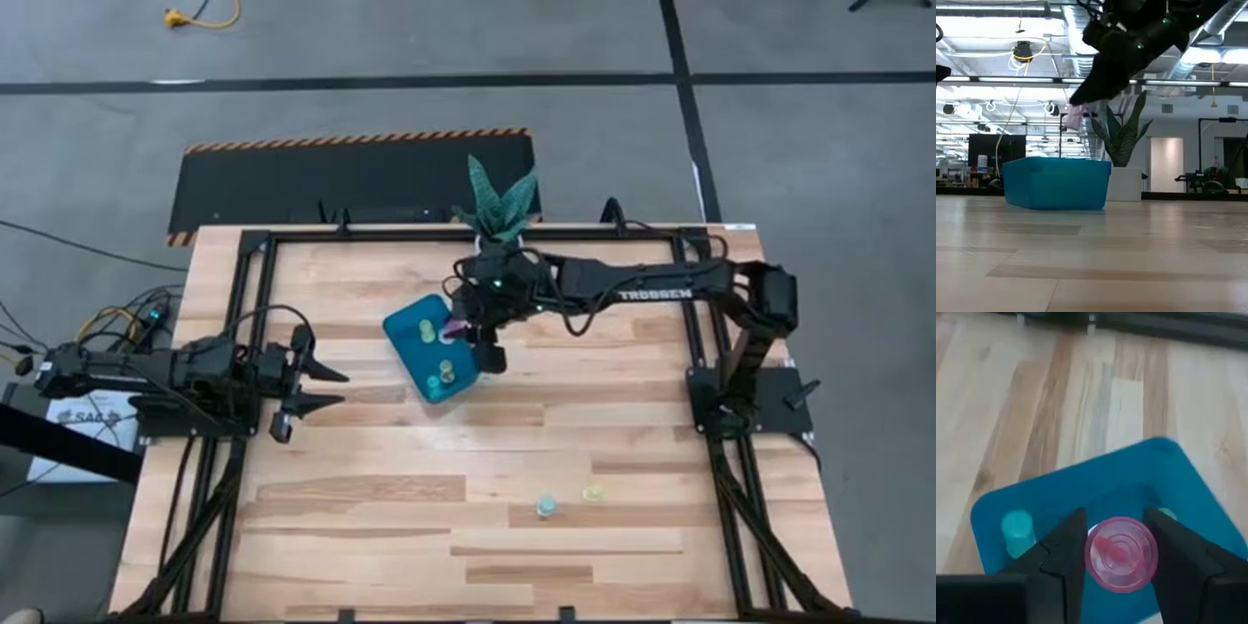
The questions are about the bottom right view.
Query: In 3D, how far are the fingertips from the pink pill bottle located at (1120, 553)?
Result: About 2.8 cm
